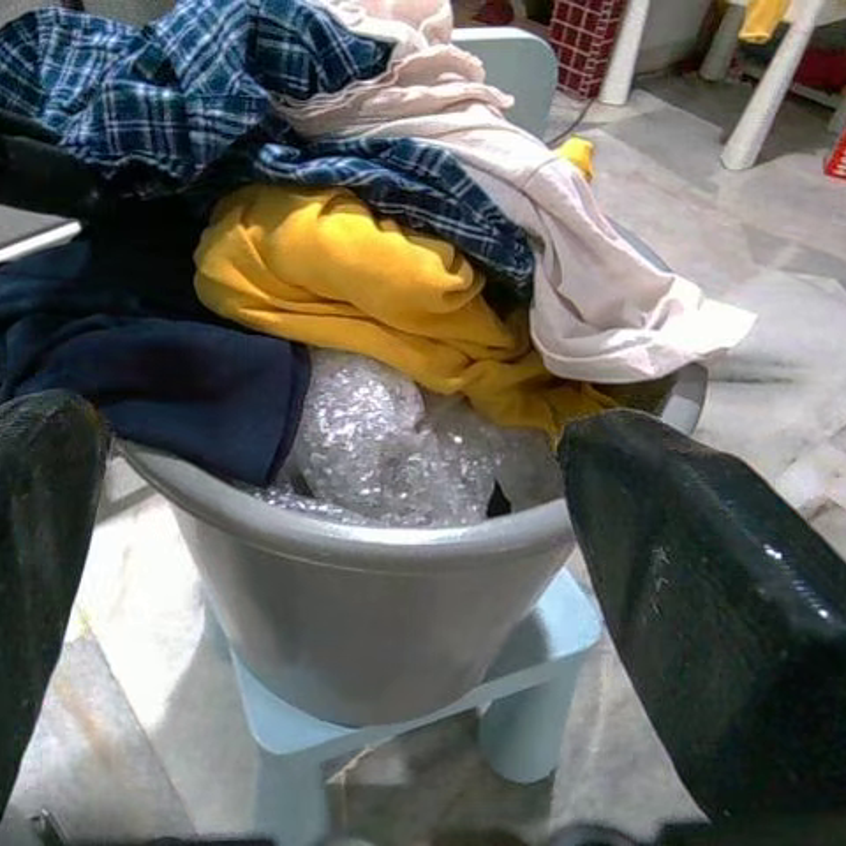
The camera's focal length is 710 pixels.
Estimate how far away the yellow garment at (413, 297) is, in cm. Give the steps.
Physical size ≈ 6.0 cm
Edges: (388, 363), (436, 240)
Size in the image = sqrt((436 - 388)^2 + (363 - 240)^2) = 132 px
Depth = focal length * physical size / size in the image = 710 * 6.0 / 132 = 32.3 cm
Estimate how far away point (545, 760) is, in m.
0.754
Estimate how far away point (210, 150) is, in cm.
31.7
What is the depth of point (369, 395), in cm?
32.3
